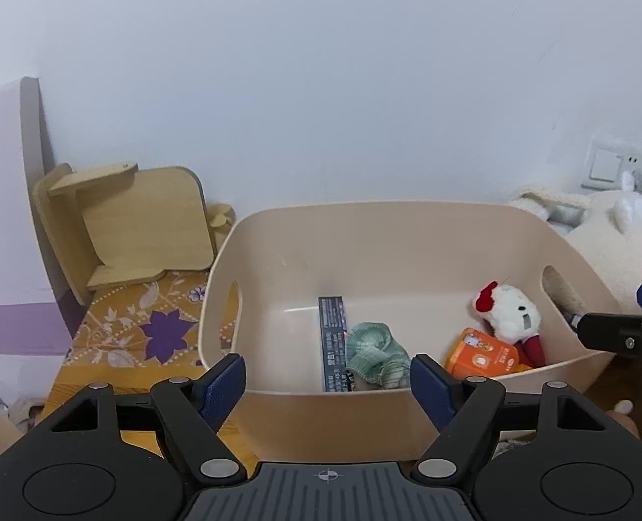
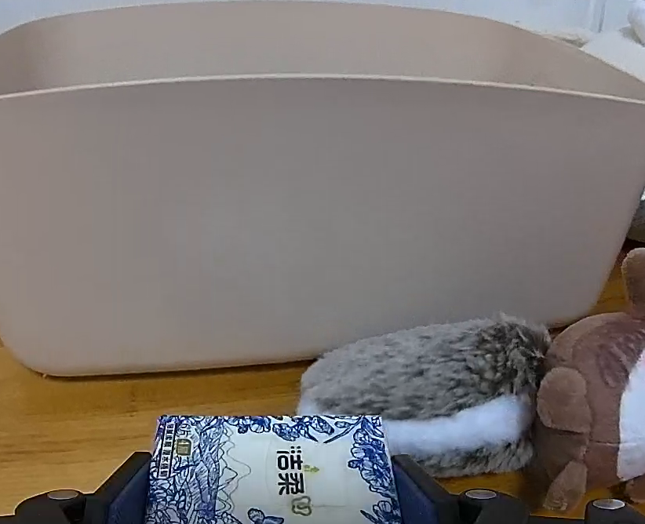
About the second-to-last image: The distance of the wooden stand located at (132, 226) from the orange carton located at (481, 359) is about 0.41 metres.
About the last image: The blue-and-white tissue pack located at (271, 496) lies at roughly 0.12 metres from the camera.
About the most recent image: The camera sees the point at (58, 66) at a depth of 0.30 metres.
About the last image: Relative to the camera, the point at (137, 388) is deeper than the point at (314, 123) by 0.05 metres.
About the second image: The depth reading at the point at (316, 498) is 0.12 metres.
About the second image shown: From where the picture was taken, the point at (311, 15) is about 0.34 metres away.
